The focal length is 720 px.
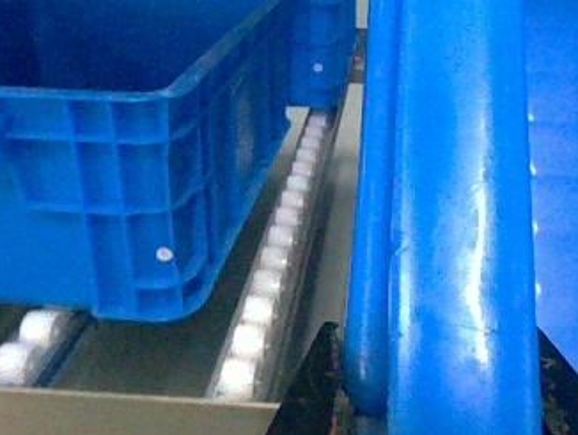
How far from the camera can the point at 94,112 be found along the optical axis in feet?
1.432

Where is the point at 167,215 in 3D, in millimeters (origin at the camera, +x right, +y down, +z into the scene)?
(-76, -1, 470)

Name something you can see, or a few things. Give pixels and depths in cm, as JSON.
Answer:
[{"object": "blue box", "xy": [52, 135], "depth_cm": 43.9}]

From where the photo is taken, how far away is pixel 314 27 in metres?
0.860

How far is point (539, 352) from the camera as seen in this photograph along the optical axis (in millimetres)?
79

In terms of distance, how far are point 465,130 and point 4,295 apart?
1.595ft

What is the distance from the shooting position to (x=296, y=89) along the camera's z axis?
2.950ft

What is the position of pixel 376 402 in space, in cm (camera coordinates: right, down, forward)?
(1.0, 2.1, 8.3)

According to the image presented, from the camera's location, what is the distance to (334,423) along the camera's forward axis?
0.247ft

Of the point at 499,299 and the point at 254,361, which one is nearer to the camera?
the point at 499,299

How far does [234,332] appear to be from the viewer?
523 mm

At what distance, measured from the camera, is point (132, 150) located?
0.447 m

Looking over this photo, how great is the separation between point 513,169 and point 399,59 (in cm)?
2.1

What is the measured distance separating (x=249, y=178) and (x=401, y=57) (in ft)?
1.929

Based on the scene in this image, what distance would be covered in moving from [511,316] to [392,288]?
0.013 m

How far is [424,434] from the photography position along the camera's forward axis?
71 millimetres

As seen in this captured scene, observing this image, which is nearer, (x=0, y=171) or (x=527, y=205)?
(x=527, y=205)

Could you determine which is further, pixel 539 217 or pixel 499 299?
pixel 539 217
